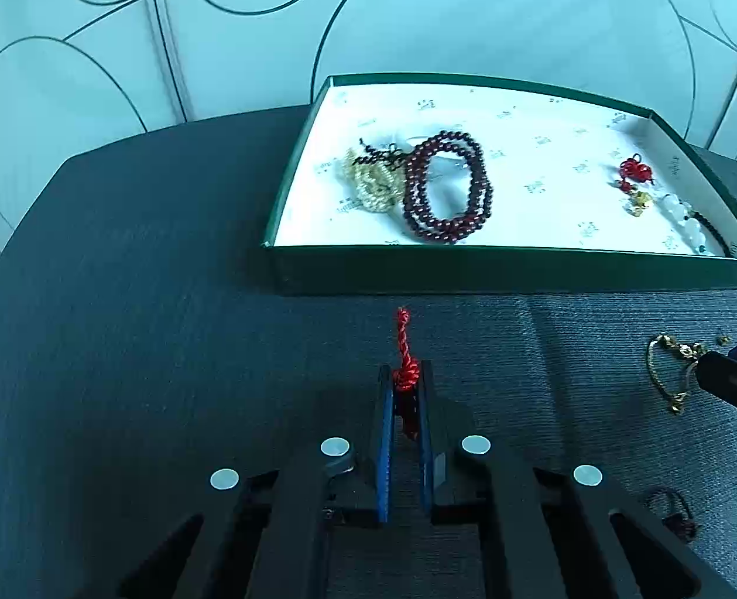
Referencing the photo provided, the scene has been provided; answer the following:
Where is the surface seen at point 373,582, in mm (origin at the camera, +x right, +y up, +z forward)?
(-1, -103, 101)

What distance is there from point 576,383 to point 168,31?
461mm

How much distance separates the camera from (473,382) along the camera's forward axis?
0.145 m

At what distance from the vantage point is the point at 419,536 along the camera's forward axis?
4.35 inches

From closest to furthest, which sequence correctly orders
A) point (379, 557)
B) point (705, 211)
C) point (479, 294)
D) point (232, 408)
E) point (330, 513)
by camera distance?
point (330, 513) < point (379, 557) < point (232, 408) < point (479, 294) < point (705, 211)

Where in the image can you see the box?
[519, 269]

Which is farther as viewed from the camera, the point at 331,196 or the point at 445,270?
the point at 331,196

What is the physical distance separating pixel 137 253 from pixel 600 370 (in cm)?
27.8

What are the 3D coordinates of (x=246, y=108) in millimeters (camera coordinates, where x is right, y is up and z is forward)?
(-143, 211, 345)

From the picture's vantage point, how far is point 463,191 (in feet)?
0.700

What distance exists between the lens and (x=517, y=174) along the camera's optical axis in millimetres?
225

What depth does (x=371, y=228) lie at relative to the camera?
0.199 metres

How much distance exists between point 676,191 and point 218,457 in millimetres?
379

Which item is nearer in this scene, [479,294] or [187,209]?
[479,294]

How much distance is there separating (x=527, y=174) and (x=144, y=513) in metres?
0.302

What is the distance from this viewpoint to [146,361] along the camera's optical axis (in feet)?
0.519

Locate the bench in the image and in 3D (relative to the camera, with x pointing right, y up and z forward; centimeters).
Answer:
[167,305], at (-11.3, -0.4, 17.8)

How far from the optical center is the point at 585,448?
122 millimetres

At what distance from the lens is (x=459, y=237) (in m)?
0.186

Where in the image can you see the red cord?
[408,364]
